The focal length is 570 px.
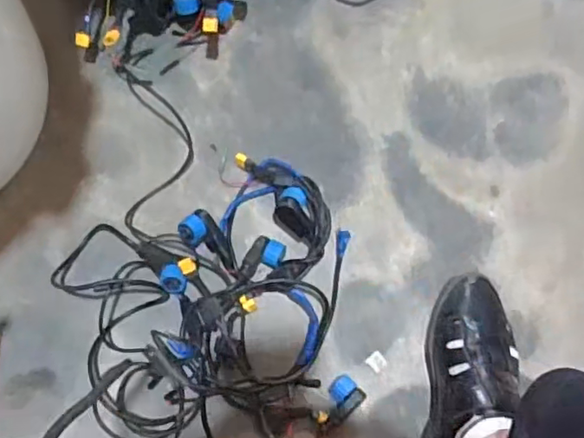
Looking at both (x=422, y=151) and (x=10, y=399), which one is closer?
(x=10, y=399)

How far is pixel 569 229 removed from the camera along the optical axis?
0.767 metres

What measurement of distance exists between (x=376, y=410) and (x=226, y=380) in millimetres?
187

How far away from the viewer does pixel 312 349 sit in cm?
70.0

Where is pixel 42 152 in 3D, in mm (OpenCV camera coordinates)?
(-316, -83, 685)

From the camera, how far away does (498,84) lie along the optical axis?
0.792m

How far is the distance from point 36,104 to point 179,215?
222mm

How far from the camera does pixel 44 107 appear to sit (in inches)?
27.12

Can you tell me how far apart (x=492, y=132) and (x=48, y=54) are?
22.74 inches

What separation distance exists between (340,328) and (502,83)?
0.382 meters

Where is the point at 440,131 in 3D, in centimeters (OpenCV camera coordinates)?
(18.3, -10.9, 76.5)

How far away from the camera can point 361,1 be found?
2.536 ft

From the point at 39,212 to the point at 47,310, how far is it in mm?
123

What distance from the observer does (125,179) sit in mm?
702

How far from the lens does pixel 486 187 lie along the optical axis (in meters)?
0.759

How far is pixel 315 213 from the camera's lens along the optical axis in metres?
0.685

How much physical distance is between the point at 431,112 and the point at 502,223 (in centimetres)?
16.7

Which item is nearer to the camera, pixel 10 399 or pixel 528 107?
pixel 10 399

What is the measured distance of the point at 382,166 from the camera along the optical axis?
752 millimetres

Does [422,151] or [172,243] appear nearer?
[172,243]

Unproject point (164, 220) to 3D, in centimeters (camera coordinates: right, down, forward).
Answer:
(-16.2, 0.2, 69.8)
